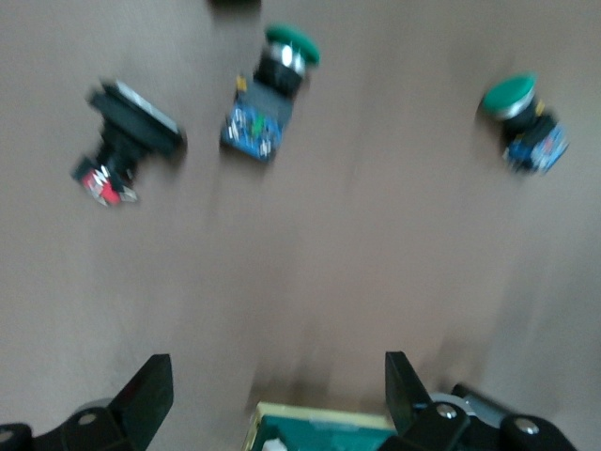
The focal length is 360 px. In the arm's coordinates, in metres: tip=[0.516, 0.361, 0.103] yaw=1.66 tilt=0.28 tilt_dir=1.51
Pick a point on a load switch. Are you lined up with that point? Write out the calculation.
Load switch: at (255, 124)
Spot straight below the gripper: (247, 289)
Error right in the picture ≈ 0.005 m
Error up in the picture ≈ 0.110 m
Picture right, in the arm's axes = (cos(yaw), sin(yaw)) = (cos(1.66), sin(1.66)) = (-0.089, 0.996)
Picture up, in the arm's axes = (-sin(yaw), cos(yaw)) = (-0.996, -0.089)
Move = error right × picture right + error up × picture up = 0.005 × (-0.089, 0.996) + 0.110 × (-0.996, -0.089) = (-0.110, -0.005) m
Goal = tip + move = (0.516, 0.361) + (-0.110, -0.005) = (0.406, 0.356) m
Distance to move = √((-0.110)² + (-0.005)²) = 0.110 m
Lined up (within 0.02 m)? 0.110 ≥ 0.02, so no
